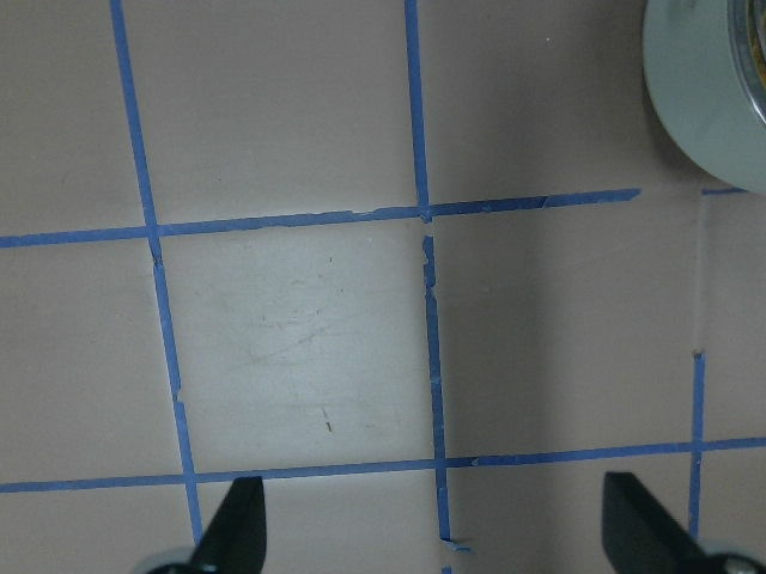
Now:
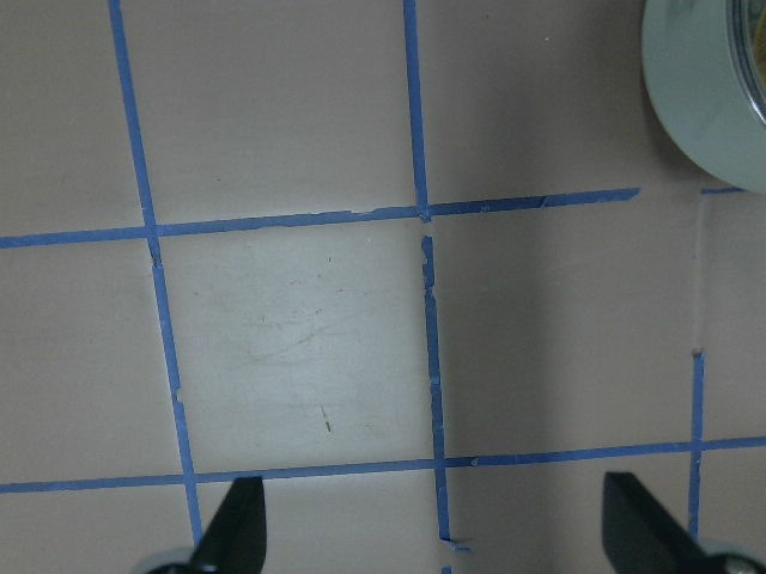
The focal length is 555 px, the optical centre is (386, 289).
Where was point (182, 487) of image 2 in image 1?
[182, 487]
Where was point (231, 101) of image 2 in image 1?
[232, 100]
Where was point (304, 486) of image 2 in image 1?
[305, 486]
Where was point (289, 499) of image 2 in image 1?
[289, 499]
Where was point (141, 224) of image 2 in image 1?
[142, 223]
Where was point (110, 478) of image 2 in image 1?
[110, 478]
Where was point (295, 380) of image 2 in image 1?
[295, 380]
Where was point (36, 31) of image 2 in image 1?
[37, 31]
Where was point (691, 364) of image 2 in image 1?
[691, 364]
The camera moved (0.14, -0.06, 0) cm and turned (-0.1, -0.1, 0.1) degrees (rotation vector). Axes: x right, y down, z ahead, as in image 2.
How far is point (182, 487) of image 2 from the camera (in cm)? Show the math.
In image 1: (182, 487)
Lens distortion: small
Without the rotation = (182, 487) rotated by (0.1, 0.1, -0.1) degrees = (184, 486)
Disparity in x = 184 - 182 = 2 px, too small to triangulate
Depth ≈ 53.7 cm
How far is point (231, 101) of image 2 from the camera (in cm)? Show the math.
In image 1: (232, 100)
Lens distortion: small
Without the rotation = (232, 100) rotated by (0.1, 0.1, -0.1) degrees = (233, 99)
Disparity in x = 233 - 231 = 2 px, too small to triangulate
Depth ≈ 46.5 cm
